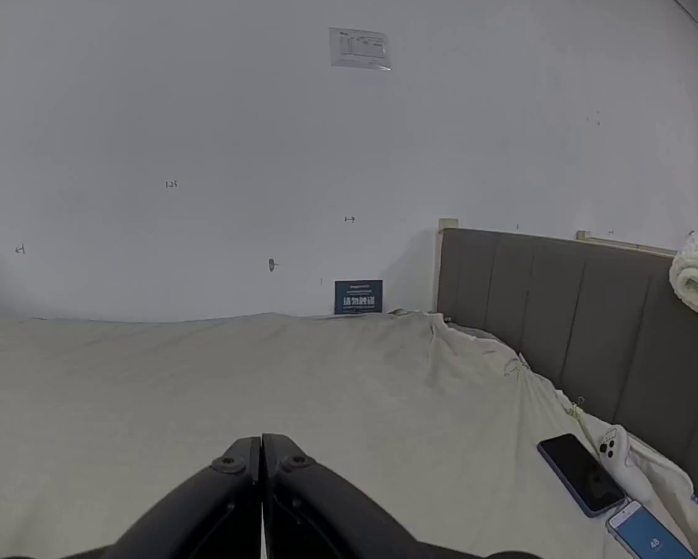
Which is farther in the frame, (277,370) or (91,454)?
(277,370)

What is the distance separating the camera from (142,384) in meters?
0.602

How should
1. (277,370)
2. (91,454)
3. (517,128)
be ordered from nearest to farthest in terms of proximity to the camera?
(91,454)
(277,370)
(517,128)

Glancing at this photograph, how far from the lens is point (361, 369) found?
75.9cm

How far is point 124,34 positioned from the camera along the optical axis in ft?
2.929

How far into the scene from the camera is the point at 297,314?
1.229 metres

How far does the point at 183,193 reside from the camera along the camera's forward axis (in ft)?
3.479

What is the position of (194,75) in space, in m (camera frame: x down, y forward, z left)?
(-0.712, 0.998, 0.493)

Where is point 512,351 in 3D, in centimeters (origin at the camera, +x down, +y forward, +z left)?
(15.8, 75.6, -37.8)

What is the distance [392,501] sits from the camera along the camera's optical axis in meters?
0.389

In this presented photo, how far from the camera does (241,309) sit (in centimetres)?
117.3

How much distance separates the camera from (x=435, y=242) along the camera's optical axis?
1313mm

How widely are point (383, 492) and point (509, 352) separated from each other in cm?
48.7

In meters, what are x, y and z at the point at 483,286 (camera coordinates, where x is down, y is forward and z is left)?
(0.018, 0.952, -0.376)

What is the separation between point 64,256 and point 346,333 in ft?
3.368

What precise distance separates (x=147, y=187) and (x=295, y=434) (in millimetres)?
959

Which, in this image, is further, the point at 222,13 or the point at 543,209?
the point at 543,209

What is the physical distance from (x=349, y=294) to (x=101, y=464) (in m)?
0.987

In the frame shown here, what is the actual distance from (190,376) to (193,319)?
51.8 centimetres

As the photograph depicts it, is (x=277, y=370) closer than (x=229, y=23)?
Yes

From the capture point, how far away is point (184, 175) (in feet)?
3.451

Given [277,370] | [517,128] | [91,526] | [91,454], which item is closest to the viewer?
[91,526]

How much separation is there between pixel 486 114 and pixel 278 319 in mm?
1135
